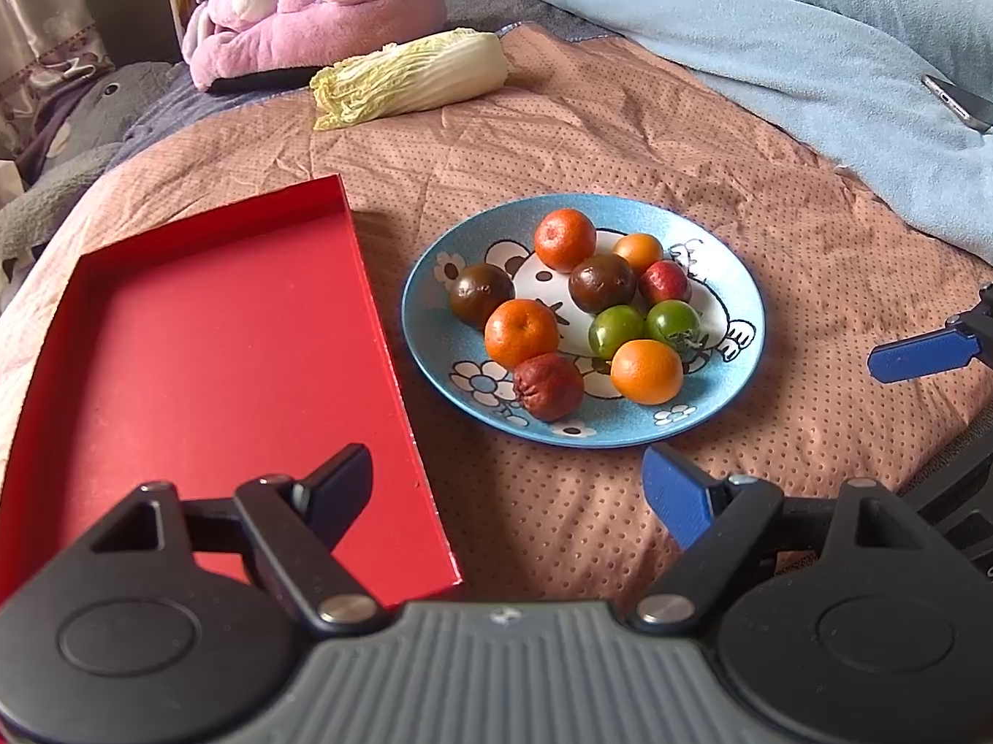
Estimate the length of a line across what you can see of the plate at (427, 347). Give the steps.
Physical size ≈ 19.8 cm
Edge pixels: (400, 306), (767, 336)
Size in pixels = √((767 − 400)² + (336 − 306)²) = 368 px
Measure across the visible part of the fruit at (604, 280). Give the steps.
Physical size ≈ 3.8 cm
Edge pixels: (570, 293), (632, 271)
Size in pixels = √((632 − 570)² + (293 − 271)²) = 66 px
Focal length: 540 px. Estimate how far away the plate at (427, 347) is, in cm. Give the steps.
Distance = focal length × physical size / size in pixels = 540 × 19.8 / 368 = 29.1 cm
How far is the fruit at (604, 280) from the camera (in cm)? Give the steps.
Distance = focal length × physical size / size in pixels = 540 × 3.8 / 66 = 31.1 cm
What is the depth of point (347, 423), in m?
0.265
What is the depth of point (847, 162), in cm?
38.7
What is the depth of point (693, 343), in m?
0.278
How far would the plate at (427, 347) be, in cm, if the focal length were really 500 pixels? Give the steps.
Distance = focal length × physical size / size in pixels = 500 × 19.8 / 368 = 26.9 cm
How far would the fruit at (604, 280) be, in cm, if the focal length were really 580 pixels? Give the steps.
Distance = focal length × physical size / size in pixels = 580 × 3.8 / 66 = 33.4 cm
